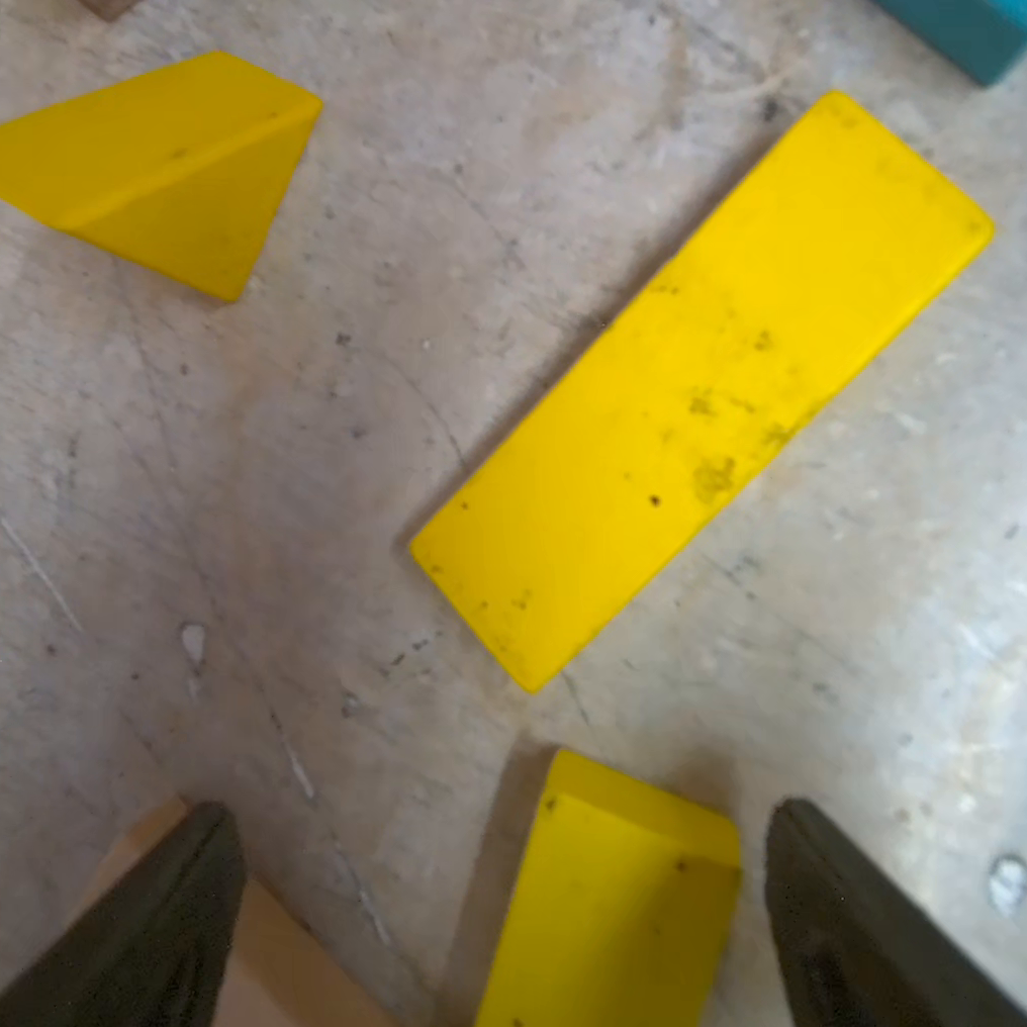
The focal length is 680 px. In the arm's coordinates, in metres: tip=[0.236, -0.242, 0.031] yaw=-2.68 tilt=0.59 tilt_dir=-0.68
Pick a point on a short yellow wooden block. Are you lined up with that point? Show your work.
Short yellow wooden block: pixel (617, 905)
Spot straight below the gripper: (533, 774)
Error right in the picture: about 0.015 m
Error up in the picture: about -0.011 m
Picture right, in the arm's axes = (cos(yaw), sin(yaw)) = (cos(-2.68), sin(-2.68)) = (-0.895, -0.445)
Picture up, in the arm's axes = (-sin(yaw), cos(yaw)) = (0.445, -0.895)
Move = error right * picture right + error up * picture up = 0.015 * (-0.895, -0.445) + (-0.011) * (0.445, -0.895) = (-0.018, 0.003) m
Goal = tip + move = (0.236, -0.242) + (-0.018, 0.003) = (0.218, -0.239) m
Distance to move = sqrt((-0.018)^2 + 0.003^2) = 0.018 m
Lined up (within 0.02 m)? 0.018 < 0.02, so yes
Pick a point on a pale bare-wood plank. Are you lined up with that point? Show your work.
Pale bare-wood plank: pixel (271, 967)
Spot straight below the gripper: (533, 774)
Error right in the picture: about -0.044 m
Error up in the picture: about -0.031 m
Picture right, in the arm's axes = (cos(yaw), sin(yaw)) = (cos(-2.68), sin(-2.68)) = (-0.895, -0.445)
Picture up, in the arm's axes = (-sin(yaw), cos(yaw)) = (0.445, -0.895)
Move = error right * picture right + error up * picture up = -0.044 * (-0.895, -0.445) + (-0.031) * (0.445, -0.895) = (0.026, 0.047) m
Goal = tip + move = (0.236, -0.242) + (0.026, 0.047) = (0.262, -0.195) m
Distance to move = sqrt(0.026^2 + 0.047^2) = 0.054 m
Lined up (within 0.02 m)? 0.054 >= 0.02, so no
